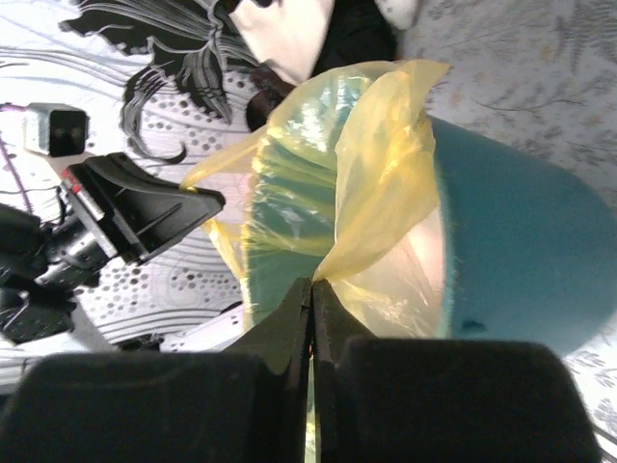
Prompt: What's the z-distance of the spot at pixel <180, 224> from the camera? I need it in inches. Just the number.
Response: 11.0

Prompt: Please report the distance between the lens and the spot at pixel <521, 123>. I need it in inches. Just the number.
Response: 16.4

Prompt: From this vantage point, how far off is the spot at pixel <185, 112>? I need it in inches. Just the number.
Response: 30.0

